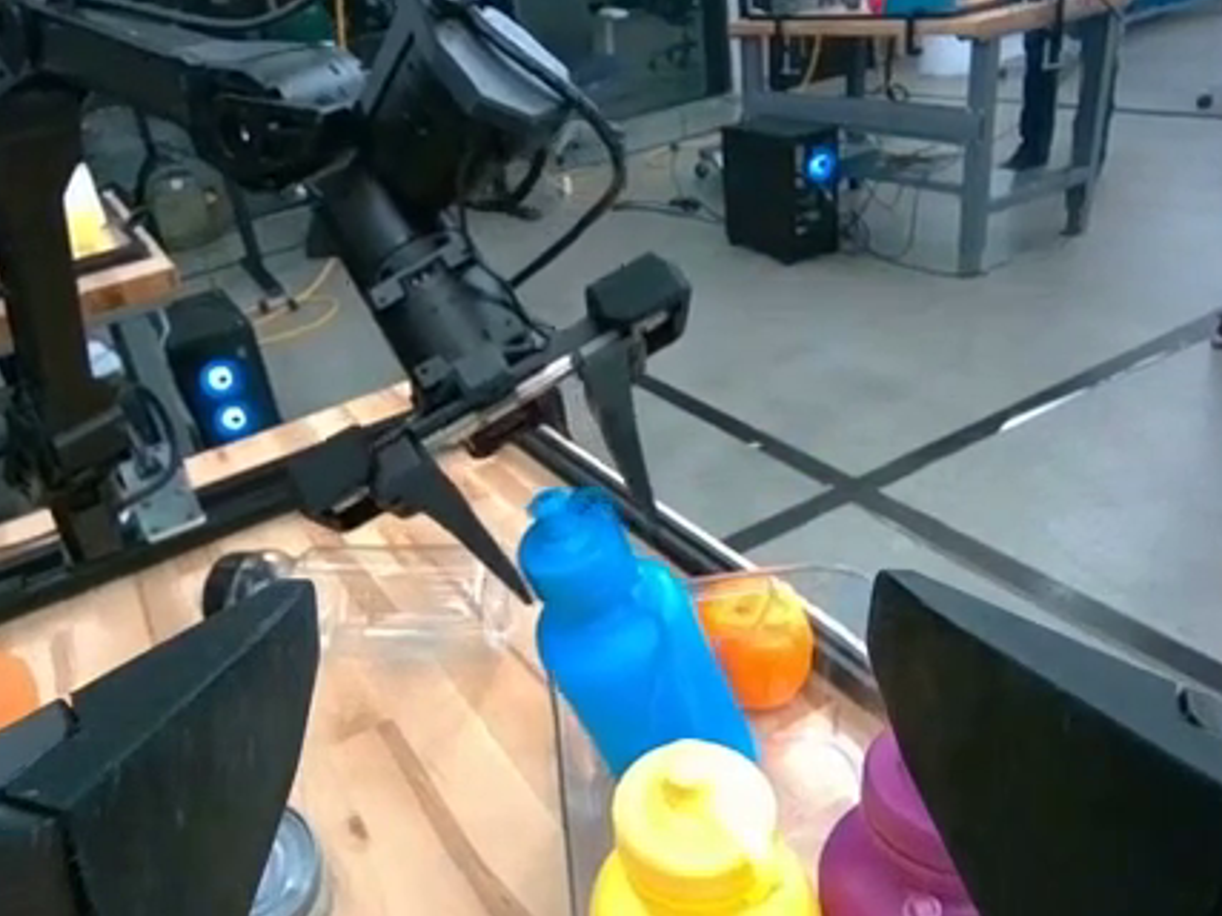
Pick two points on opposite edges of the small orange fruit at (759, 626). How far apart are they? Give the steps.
True size ≈ 7.4 cm
Opposite edges: (736, 578), (793, 697)
Size in the image = sqrt((793 - 736)^2 + (697 - 578)^2) = 132 px
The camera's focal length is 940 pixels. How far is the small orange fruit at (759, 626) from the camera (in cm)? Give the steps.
Depth = focal length * true size / size in the image = 940 * 7.4 / 132 = 52.7 cm
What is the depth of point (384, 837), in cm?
50.5
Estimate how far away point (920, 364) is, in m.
2.828
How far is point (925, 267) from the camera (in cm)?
346.3
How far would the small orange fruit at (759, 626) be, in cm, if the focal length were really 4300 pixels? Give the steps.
Depth = focal length * true size / size in the image = 4300 * 7.4 / 132 = 241.1 cm
